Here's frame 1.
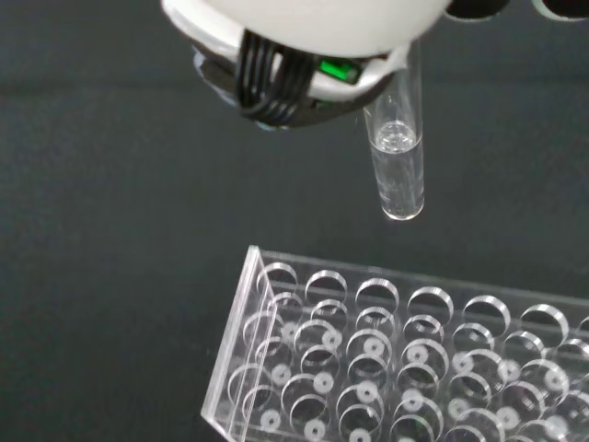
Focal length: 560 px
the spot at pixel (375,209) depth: 36.1 centimetres
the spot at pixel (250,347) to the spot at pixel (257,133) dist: 17.8 centimetres
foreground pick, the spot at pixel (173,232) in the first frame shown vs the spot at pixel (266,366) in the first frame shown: the spot at pixel (266,366) in the first frame shown
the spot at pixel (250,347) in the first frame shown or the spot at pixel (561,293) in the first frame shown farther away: the spot at pixel (561,293) in the first frame shown
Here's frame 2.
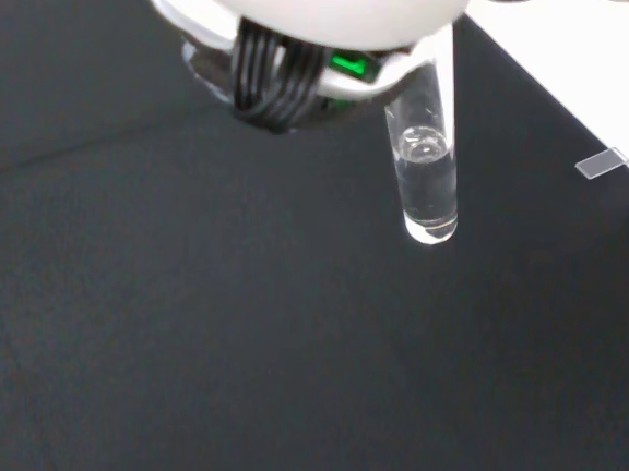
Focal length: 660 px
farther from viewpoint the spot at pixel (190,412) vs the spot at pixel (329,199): the spot at pixel (329,199)
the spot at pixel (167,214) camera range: 49.3 centimetres
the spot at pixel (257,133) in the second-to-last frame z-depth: 40.1 centimetres
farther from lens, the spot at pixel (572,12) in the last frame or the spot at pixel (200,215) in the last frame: the spot at pixel (572,12) in the last frame
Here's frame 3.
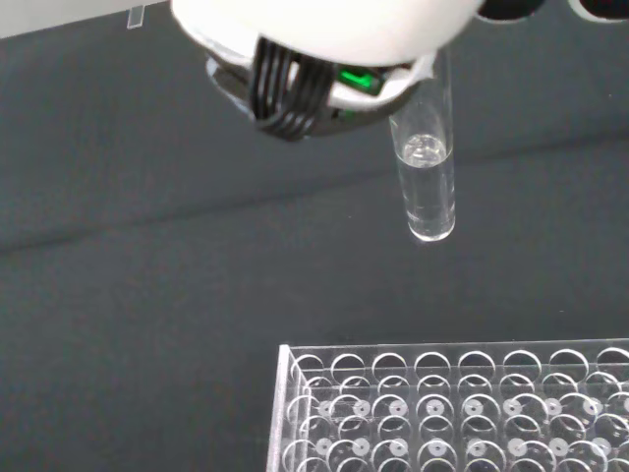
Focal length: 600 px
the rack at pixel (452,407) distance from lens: 38.4 centimetres
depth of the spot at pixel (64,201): 55.8 centimetres
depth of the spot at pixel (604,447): 35.9 centimetres
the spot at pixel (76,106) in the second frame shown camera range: 54.5 centimetres
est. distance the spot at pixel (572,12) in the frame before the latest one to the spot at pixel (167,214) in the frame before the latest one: 43.4 centimetres
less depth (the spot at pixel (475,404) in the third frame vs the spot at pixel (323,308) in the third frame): the spot at pixel (475,404) in the third frame
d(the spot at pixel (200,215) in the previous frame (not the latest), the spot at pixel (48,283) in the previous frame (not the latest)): 11.5 centimetres
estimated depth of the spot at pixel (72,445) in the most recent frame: 42.2 centimetres
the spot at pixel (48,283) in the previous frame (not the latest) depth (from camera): 44.9 centimetres
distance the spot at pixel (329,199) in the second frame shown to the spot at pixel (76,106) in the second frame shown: 22.2 centimetres
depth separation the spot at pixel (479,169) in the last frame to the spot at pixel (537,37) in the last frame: 7.5 centimetres
